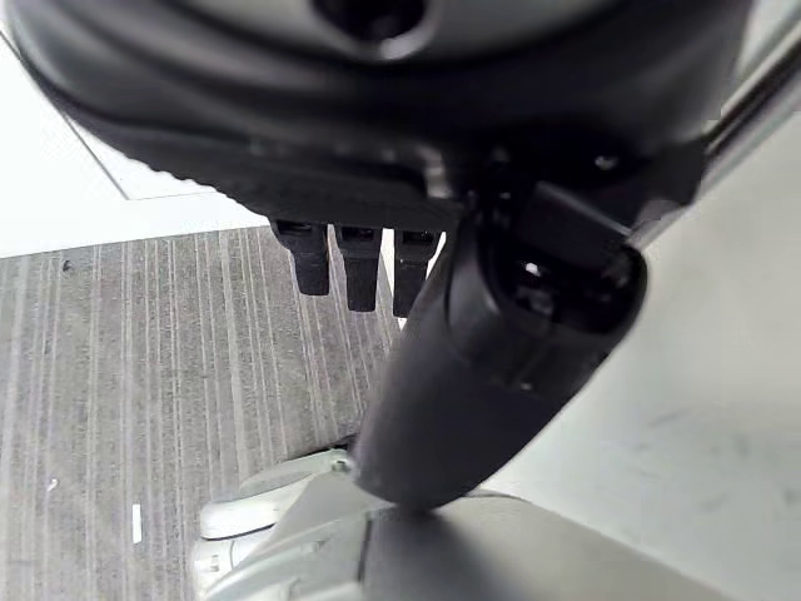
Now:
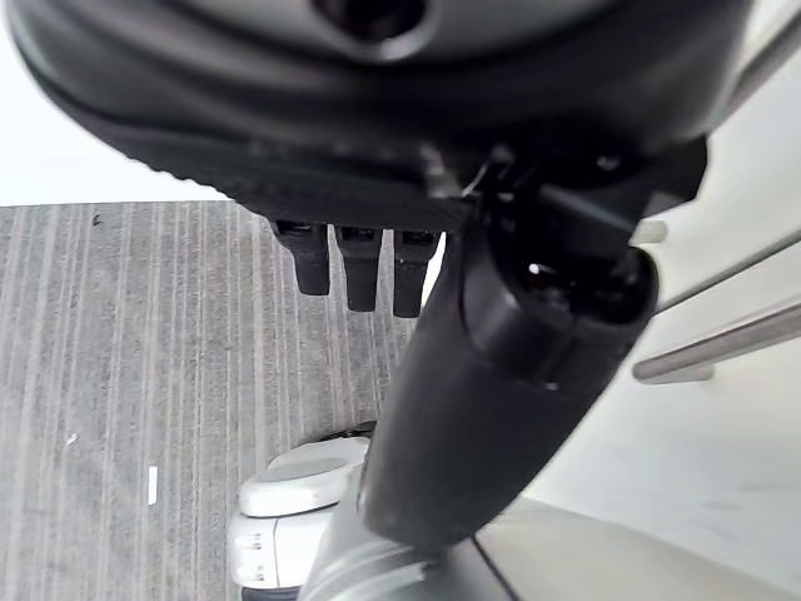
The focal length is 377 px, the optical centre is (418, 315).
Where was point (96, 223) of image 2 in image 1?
[67, 268]
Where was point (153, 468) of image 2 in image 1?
[136, 506]
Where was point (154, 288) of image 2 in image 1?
[127, 326]
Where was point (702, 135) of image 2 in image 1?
on the gripper
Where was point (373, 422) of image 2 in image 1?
[354, 434]
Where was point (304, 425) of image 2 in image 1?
[287, 445]
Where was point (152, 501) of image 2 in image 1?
[137, 539]
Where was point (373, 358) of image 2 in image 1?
[351, 371]
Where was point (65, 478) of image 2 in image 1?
[48, 525]
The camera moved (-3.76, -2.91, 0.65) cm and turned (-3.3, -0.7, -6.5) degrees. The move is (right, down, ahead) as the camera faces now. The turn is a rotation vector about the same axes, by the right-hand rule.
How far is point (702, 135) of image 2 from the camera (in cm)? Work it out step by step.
Match in image 1: it moves with the camera, so can't triangulate
Estimated depth ≈ 5.4 cm
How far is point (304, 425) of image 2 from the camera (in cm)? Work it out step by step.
Match in image 1: (287, 445)
Lens distortion: small
Corrected for the turn = (287, 445) rotated by (3.3, 0.7, 6.5) degrees = (282, 406)
Disparity in x = 282 − 304 = -22 px
Pixels from centre = 282 − 418 = -136 px
Depth = (focal length × move right − pixels from centre × move ahead) ÷ disparity = (377 × (-3.76) − (-136) × 0.65) ÷ (-22) = (-1417.52 − (-88.4)) ÷ (-22) = -1329.12 ÷ (-22) = 60.4 cm
